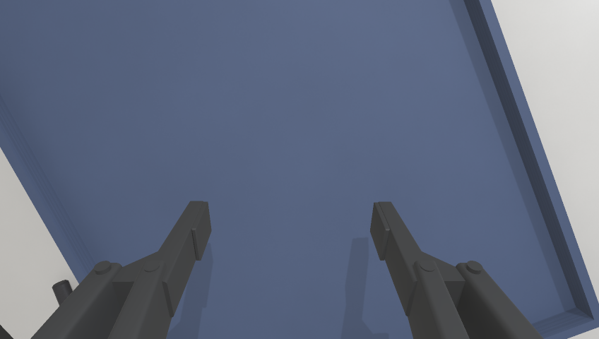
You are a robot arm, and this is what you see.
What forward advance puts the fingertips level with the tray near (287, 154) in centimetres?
Estimated 3.1 cm.
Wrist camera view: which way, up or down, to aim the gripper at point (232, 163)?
Up in the wrist-cam view.
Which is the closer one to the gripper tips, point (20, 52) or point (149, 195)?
Point (149, 195) sits closer.
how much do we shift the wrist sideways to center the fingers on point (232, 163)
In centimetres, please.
3.0 cm left, more or less.
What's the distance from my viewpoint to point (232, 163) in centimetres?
About 16.7 cm from the camera.
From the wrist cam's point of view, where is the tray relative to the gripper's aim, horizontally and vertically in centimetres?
Jog 0.2 cm left and 1.7 cm up.
